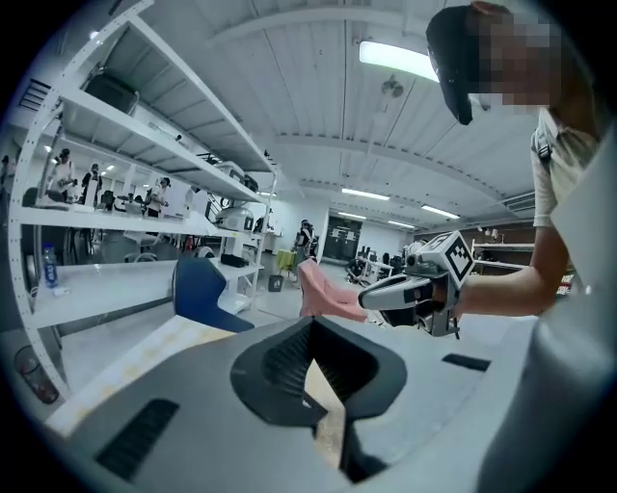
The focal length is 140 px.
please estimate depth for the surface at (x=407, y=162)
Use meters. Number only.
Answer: 2.06
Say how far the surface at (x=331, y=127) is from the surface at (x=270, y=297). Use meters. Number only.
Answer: 2.86
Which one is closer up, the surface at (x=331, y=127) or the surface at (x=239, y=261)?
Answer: surface at (x=239, y=261)
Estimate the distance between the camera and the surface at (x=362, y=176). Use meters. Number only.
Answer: 3.24
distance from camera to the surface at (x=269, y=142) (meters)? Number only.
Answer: 2.08
